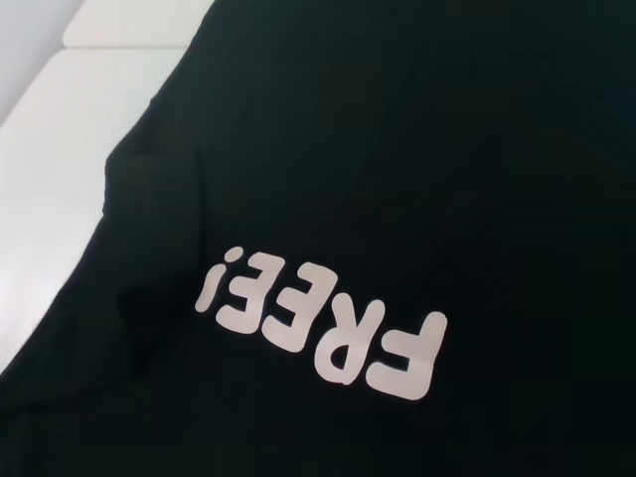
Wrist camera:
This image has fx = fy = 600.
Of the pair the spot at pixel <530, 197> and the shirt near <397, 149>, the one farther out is the shirt near <397, 149>.
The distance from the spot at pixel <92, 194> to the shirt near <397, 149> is 11.5 inches.
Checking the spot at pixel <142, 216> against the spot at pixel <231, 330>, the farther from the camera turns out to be the spot at pixel <142, 216>.
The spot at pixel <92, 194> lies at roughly 20.8 inches from the camera.
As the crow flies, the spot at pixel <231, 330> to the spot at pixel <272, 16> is 11.3 inches.
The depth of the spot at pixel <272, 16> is 20.5 inches.
